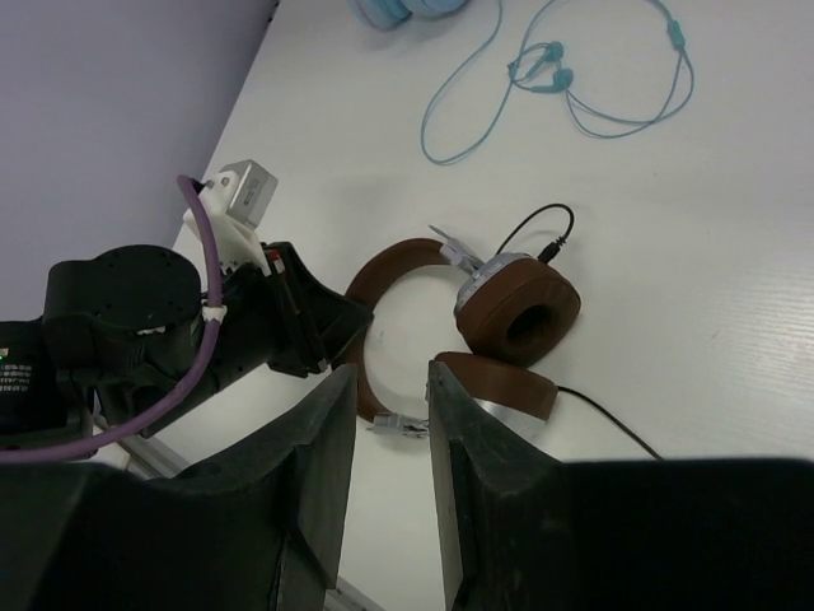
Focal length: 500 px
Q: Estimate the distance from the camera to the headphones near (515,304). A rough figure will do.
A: 297 millimeters.
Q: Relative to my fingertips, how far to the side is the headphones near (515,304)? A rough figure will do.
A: 68 millimeters to the right.
